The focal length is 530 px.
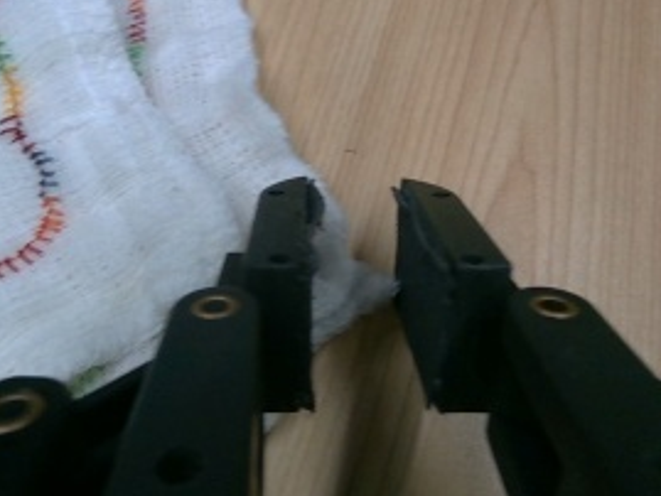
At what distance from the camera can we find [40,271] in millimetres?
102

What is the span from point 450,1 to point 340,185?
0.064 metres

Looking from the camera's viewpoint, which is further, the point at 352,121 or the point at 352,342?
the point at 352,121

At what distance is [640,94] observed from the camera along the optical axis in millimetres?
130

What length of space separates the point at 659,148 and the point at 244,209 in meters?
0.096

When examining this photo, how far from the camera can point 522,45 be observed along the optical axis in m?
0.136

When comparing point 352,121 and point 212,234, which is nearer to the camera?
point 212,234

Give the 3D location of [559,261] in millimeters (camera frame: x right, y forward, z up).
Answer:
(48, 113, -3)

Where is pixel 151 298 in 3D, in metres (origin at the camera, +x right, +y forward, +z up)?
(-0.033, 0.097, -0.009)

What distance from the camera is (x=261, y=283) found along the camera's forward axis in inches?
2.88

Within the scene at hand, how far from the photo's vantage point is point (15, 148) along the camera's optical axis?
0.365 feet

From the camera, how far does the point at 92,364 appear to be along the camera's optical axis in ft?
0.297

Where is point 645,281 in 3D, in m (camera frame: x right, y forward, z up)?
(0.065, 0.111, -0.007)

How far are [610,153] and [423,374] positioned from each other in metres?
0.075

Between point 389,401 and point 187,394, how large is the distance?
0.054 metres

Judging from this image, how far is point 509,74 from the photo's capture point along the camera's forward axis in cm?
13.2

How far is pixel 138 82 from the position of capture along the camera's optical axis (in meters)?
0.121

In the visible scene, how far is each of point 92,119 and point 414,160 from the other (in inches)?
2.86

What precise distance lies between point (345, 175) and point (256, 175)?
2.2 centimetres

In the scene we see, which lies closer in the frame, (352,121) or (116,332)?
(116,332)

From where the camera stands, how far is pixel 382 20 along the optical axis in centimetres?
14.0
